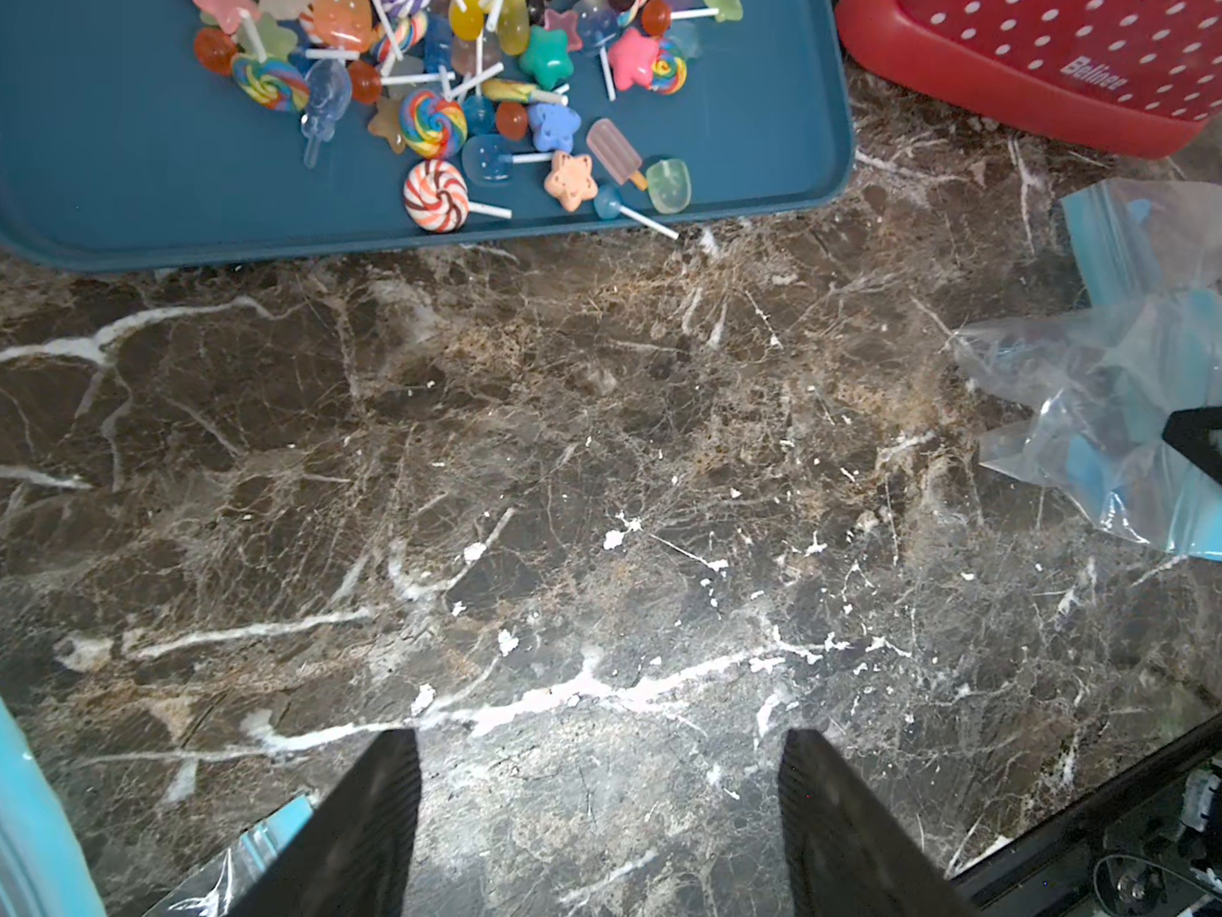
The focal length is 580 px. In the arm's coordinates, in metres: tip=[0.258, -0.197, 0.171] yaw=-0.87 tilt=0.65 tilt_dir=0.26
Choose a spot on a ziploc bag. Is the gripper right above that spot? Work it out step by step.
Ziploc bag: pixel (1164, 350)
Going straight down, the gripper lands at: (483, 603)
Gap right in the image ≈ 0.366 m
Gap up in the image ≈ 0.116 m
Image right, in the arm's axes = (cos(yaw), sin(yaw)) = (cos(-0.87), sin(-0.87)) = (0.645, -0.764)
Image up, in the arm's axes = (-sin(yaw), cos(yaw)) = (0.764, 0.645)
Move = gap right × image right + gap up × image up = 0.366 × (0.645, -0.764) + 0.116 × (0.764, 0.645) = (0.325, -0.205) m
Target = tip + move = (0.258, -0.197) + (0.325, -0.205) = (0.583, -0.402) m
Length of the move = √(0.325² + (-0.205)²) = 0.384 m
Lined up (within 0.02 m)? 0.384 ≥ 0.02, so no
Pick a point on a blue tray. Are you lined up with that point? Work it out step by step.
Blue tray: pixel (117, 160)
Going straight down, the gripper lands at: (483, 603)
Gap right in the image ≈ -0.137 m
Gap up in the image ≈ 0.159 m
Image right, in the arm's axes = (cos(yaw), sin(yaw)) = (cos(-0.87), sin(-0.87)) = (0.645, -0.764)
Image up, in the arm's axes = (-sin(yaw), cos(yaw)) = (0.764, 0.645)
Move = gap right × image right + gap up × image up = -0.137 × (0.645, -0.764) + 0.159 × (0.764, 0.645) = (0.033, 0.207) m
Target = tip + move = (0.258, -0.197) + (0.033, 0.207) = (0.291, 0.010) m
Length of the move = √(0.033² + 0.207²) = 0.210 m
Lined up (within 0.02 m)? 0.210 ≥ 0.02, so no
